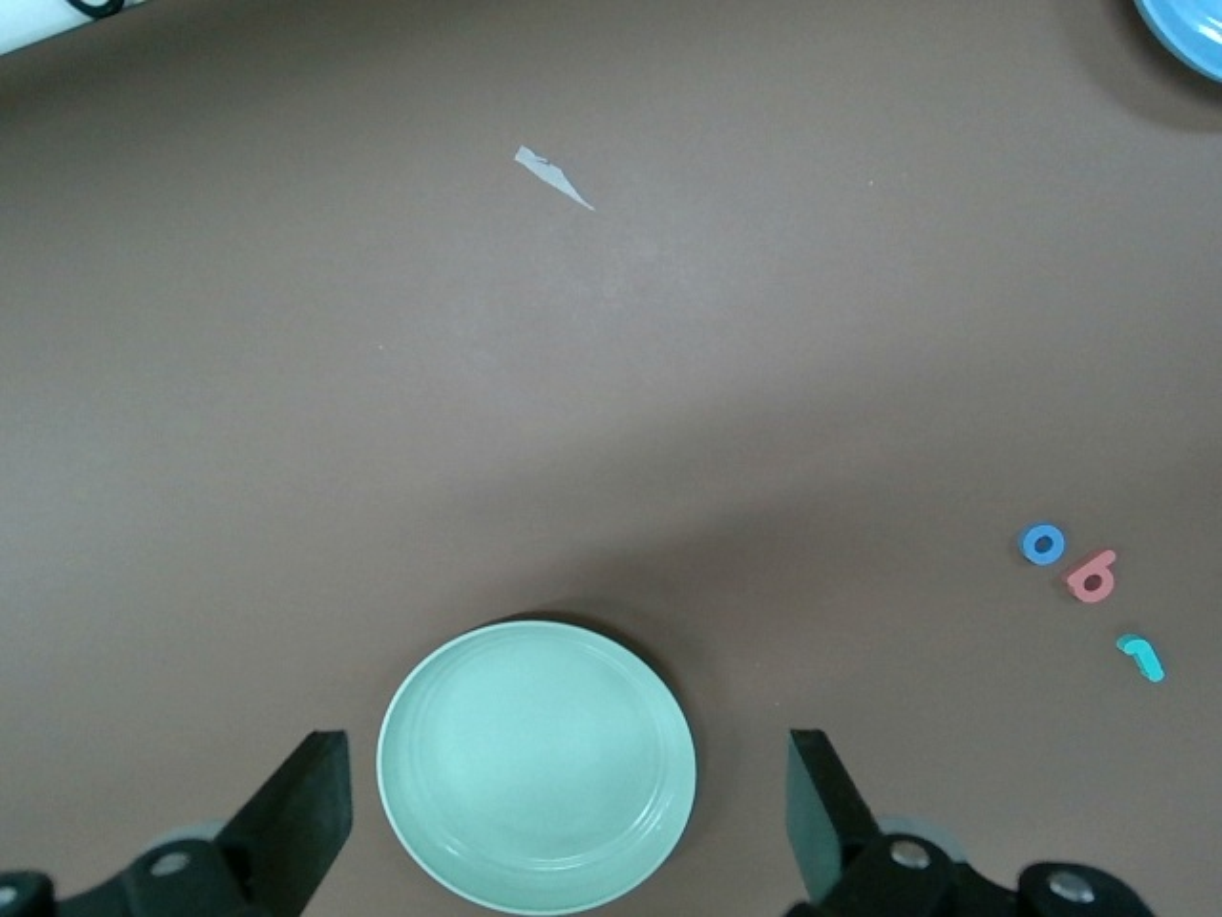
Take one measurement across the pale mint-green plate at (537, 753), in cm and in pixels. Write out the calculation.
Actual span: about 19.5 cm
Opposite edges: (426, 658), (646, 878)
Span in pixels = sqrt((646 - 426)^2 + (878 - 658)^2) = 311 px
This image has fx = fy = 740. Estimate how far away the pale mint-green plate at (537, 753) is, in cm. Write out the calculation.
Distance from the camera = focal length * actual span / span in pixels = 740 * 19.5 / 311 = 46.4 cm
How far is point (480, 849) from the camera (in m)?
0.48
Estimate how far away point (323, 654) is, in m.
0.47
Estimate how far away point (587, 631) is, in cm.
43.9
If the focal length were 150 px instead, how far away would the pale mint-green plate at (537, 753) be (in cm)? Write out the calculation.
Distance from the camera = focal length * actual span / span in pixels = 150 * 19.5 / 311 = 9.4 cm
